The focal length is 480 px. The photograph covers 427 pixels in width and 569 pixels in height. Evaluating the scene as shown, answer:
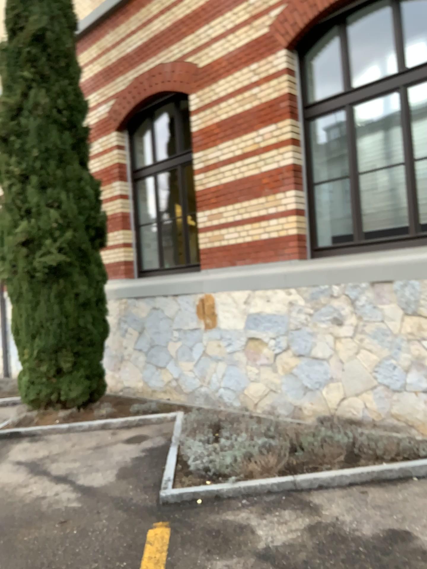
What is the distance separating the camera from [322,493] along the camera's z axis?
341cm

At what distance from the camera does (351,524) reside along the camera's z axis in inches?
116

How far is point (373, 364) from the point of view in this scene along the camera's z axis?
457 cm

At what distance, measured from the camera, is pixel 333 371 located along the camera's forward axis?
4.87 m

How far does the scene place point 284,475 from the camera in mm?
3658

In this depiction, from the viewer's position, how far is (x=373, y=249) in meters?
4.99

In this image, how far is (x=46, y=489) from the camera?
13.1 ft

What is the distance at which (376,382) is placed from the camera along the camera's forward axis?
4562 mm

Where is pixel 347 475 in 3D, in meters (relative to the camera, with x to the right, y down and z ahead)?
(1.00, 1.47, 3.56)

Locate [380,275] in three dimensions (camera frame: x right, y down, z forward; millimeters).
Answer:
(1586, -25, 4531)

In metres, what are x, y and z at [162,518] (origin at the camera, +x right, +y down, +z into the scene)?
(-0.34, 1.64, 3.28)

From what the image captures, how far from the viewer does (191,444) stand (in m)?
4.14

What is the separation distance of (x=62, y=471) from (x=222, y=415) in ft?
5.13

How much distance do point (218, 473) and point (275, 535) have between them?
2.77 ft

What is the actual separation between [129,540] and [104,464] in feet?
4.91
